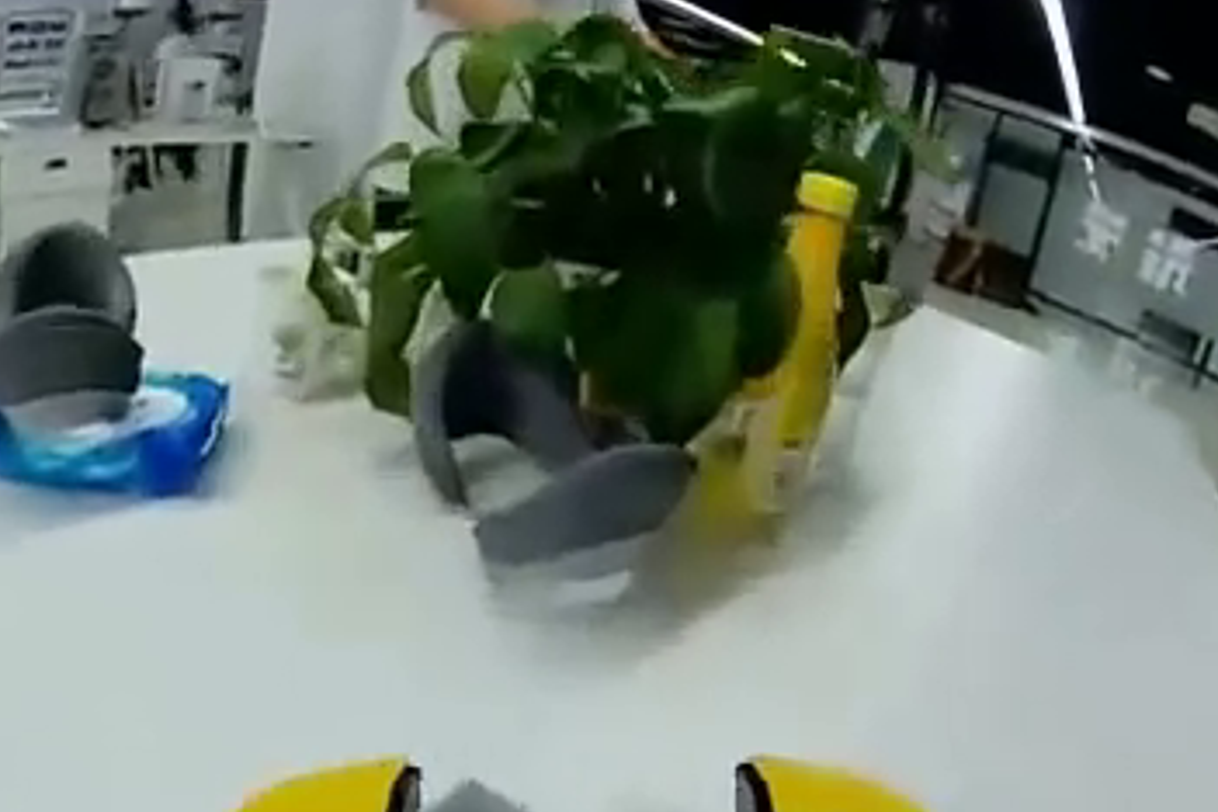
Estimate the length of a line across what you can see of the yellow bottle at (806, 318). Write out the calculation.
True size ≈ 18.4 cm
Edges: (757, 509), (843, 180)
Size in the image = sqrt((843 - 757)^2 + (509 - 180)^2) = 340 px
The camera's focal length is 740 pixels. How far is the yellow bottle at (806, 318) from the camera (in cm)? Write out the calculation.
Distance = focal length * true size / size in the image = 740 * 18.4 / 340 = 40.0 cm
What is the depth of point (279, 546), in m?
0.331
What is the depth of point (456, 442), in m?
0.461
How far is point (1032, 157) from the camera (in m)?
5.455
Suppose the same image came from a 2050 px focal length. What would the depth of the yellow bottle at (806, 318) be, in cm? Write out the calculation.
Distance = focal length * true size / size in the image = 2050 * 18.4 / 340 = 110.9 cm
